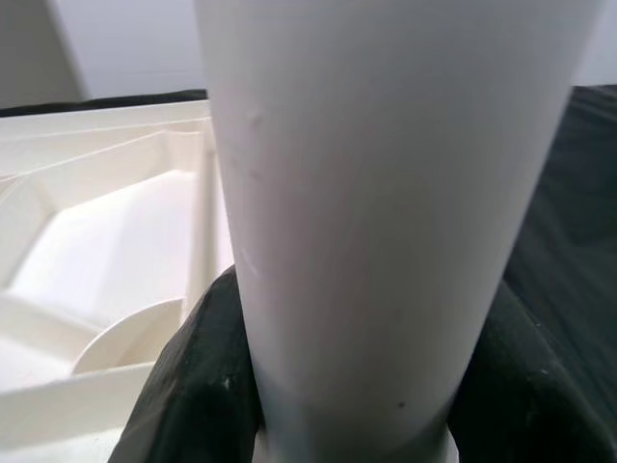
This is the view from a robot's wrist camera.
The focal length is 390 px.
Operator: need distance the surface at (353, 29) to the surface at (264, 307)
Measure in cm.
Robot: I get 3.6 centimeters.
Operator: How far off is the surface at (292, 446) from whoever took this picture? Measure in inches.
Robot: 2.5 inches, roughly.
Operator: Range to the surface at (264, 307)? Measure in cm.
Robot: Depth: 5.5 centimeters.
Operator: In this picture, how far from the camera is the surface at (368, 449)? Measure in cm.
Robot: Looks like 6.0 centimeters.
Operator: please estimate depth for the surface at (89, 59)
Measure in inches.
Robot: Around 17.3 inches.
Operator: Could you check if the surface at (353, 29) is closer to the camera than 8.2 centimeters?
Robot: Yes.
